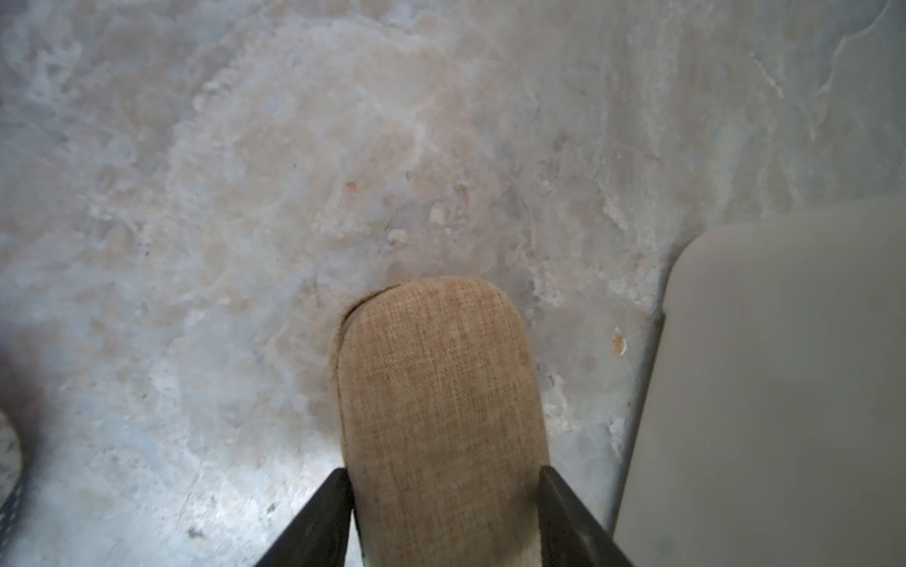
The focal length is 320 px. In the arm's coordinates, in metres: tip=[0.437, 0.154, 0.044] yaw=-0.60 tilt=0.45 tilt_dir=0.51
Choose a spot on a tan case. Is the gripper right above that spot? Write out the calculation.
Tan case: pixel (440, 393)
Where the gripper would land: (440, 482)
Offset right in the image ≈ -0.002 m
Offset up in the image ≈ 0.028 m
Image right, in the arm's axes = (cos(yaw), sin(yaw)) = (cos(-0.60), sin(-0.60)) = (0.825, -0.565)
Image up, in the arm's axes = (-sin(yaw), cos(yaw)) = (0.565, 0.825)
Move = offset right × image right + offset up × image up = -0.002 × (0.825, -0.565) + 0.028 × (0.565, 0.825) = (0.014, 0.024) m
Target = tip + move = (0.437, 0.154) + (0.014, 0.024) = (0.451, 0.178) m
Length of the move = √(0.014² + 0.024²) = 0.028 m
Lined up (within 0.02 m)? 0.028 ≥ 0.02, so no
